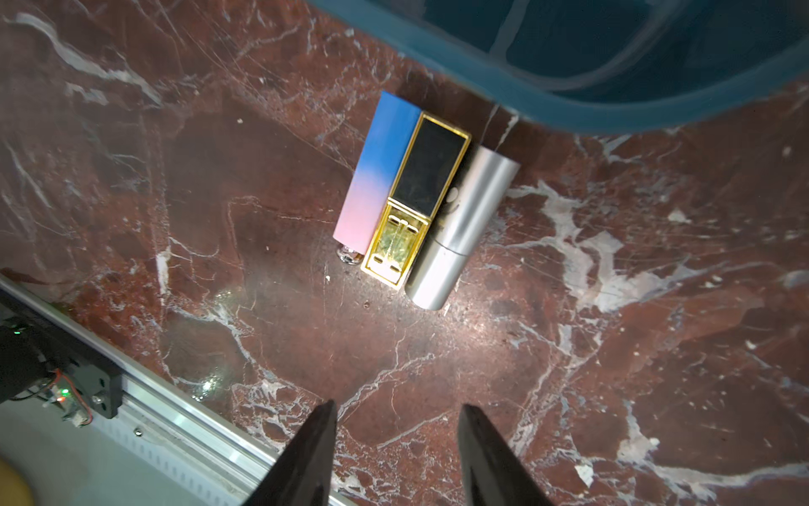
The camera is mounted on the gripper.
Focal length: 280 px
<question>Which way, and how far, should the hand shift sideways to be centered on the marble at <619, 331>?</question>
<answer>right: 112 mm</answer>
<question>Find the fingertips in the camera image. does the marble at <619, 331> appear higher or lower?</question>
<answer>higher</answer>
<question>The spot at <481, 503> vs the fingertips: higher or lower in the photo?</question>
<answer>lower</answer>
